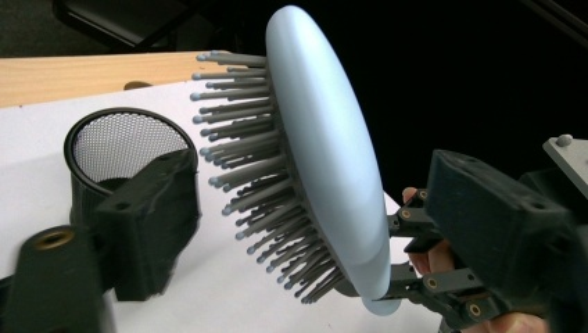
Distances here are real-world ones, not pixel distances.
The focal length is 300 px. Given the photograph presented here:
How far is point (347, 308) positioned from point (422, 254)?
0.17 meters

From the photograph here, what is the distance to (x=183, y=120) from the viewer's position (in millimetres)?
408

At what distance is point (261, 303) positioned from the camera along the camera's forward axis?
0.30 metres

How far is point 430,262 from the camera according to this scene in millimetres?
212

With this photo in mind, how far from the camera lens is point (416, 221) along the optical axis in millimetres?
178

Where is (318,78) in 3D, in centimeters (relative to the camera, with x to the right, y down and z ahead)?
(0.6, -2.2, 7.4)

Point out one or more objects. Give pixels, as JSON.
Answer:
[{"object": "hairbrush", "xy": [326, 160]}, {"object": "black mesh cup", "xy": [114, 149]}]

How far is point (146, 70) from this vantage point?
0.47m

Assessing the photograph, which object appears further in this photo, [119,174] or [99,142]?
[119,174]

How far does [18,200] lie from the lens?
253mm

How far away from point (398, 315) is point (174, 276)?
0.910 feet

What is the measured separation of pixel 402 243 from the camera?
474 mm

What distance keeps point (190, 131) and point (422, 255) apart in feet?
1.03

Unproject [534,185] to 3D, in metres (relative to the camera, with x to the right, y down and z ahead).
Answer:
(0.123, 0.009, 0.153)

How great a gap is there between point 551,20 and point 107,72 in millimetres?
951

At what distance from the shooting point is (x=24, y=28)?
47.12 inches

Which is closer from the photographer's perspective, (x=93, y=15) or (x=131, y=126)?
(x=131, y=126)

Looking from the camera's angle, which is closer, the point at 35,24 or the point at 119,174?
the point at 119,174
